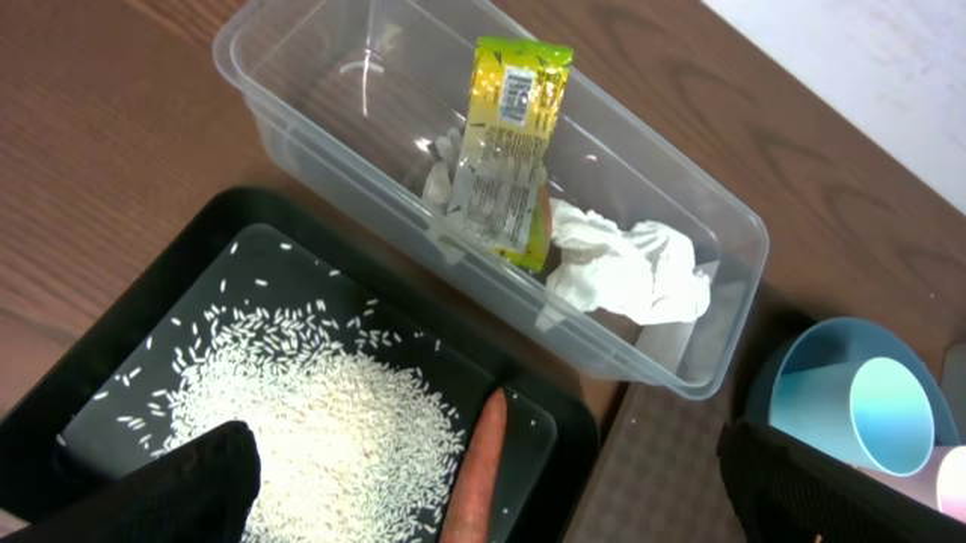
tell me up or down in the wrist image to point at the orange carrot located at (468, 518)
Reply in plain English.
Answer: Aiming the end effector at the orange carrot located at (468, 518) requires, in the camera image, a move down.
How far apart are the jaw tips and the white tissue located at (625, 272)? Reply in plain English.
Answer: Straight-line range from the fingertips to the white tissue located at (625, 272): 24.4 centimeters.
In this image, is the black tray located at (249, 217) less than 40 centimeters from the tips of the fingers? (yes/no)
Answer: yes
Camera-to-orange carrot located at (468, 518) range? Reply in plain English.
Answer: Measured from the camera, the orange carrot located at (468, 518) is 28.5 centimeters away.
